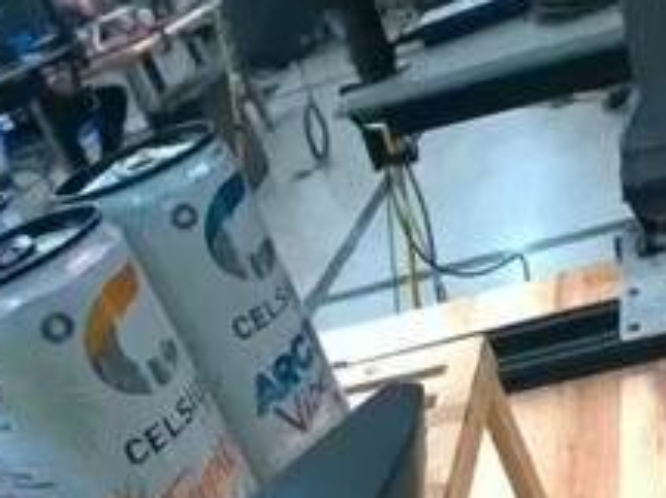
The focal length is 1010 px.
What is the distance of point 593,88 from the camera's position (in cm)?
104.0

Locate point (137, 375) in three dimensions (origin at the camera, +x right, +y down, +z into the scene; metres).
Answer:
(-0.049, 0.033, 0.269)

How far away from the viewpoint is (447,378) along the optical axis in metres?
0.450

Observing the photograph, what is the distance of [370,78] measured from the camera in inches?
48.76

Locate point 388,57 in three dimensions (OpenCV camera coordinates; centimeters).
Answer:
(7.2, -23.5, 123.3)

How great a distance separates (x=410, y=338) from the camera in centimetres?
87.0

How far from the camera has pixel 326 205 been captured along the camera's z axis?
3974 millimetres

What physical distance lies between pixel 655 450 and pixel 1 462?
0.449 m

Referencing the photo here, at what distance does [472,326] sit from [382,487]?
776 mm

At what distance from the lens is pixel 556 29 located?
111.0 cm

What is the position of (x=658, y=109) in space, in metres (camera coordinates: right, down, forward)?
(0.209, -0.090, 0.624)

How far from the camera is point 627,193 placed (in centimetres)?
64.1

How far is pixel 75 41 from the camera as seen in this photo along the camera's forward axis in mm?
4573

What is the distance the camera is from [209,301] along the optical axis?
0.307 m
